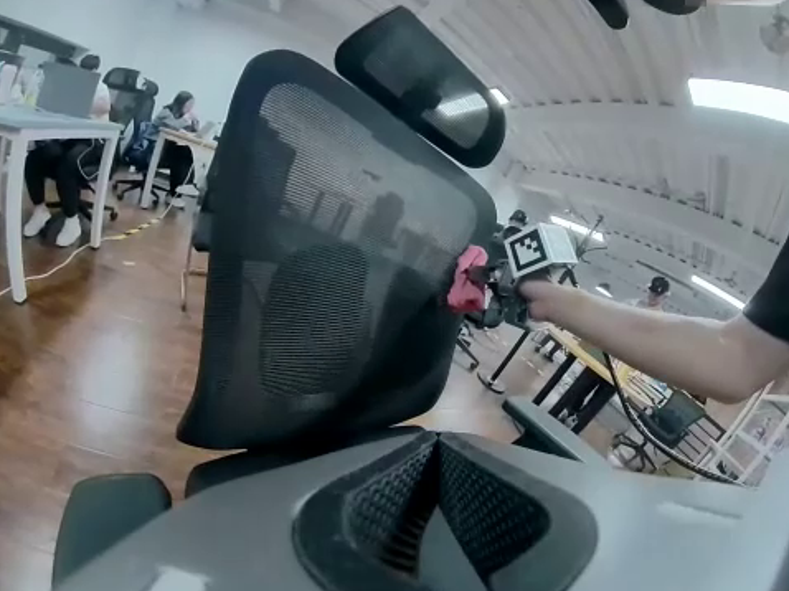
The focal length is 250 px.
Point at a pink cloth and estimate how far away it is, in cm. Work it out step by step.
Location: (464, 296)
Edge pixels: (466, 311), (469, 247)
Size in the image = √((469 − 466)² + (311 − 247)²) = 64 px
Physical size ≈ 12.5 cm
Distance = focal length × physical size ÷ size in the image = 250 × 12.5 ÷ 64 = 48.8 cm
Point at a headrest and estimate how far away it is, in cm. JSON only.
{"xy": [471, 118], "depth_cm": 38.2}
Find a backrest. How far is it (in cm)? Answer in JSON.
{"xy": [342, 223], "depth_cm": 30.3}
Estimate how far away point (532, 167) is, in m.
3.970
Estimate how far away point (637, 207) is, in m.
2.623
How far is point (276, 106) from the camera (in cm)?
20.3
